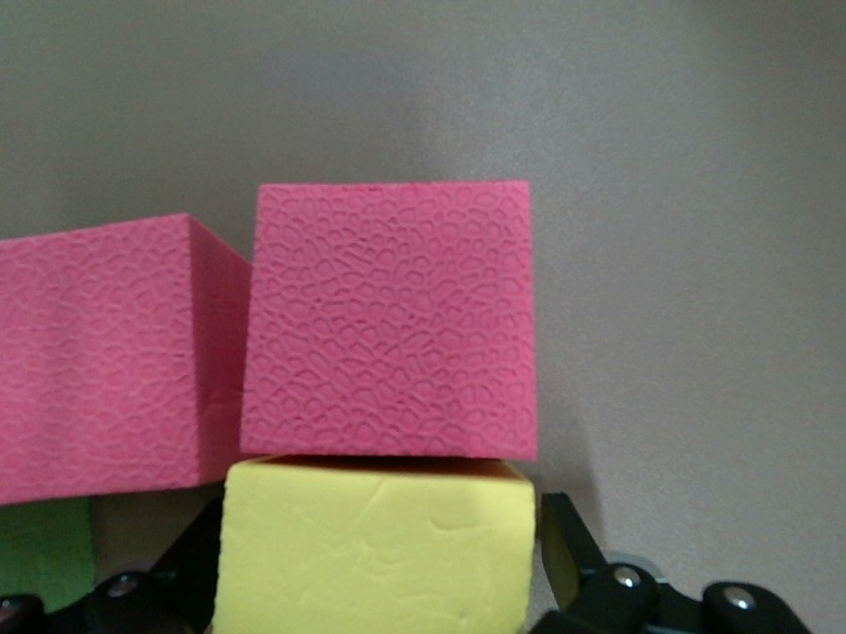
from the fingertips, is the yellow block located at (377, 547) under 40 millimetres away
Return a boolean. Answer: False
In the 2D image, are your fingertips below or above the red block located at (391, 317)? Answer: Below
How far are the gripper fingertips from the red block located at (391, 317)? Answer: 83 millimetres
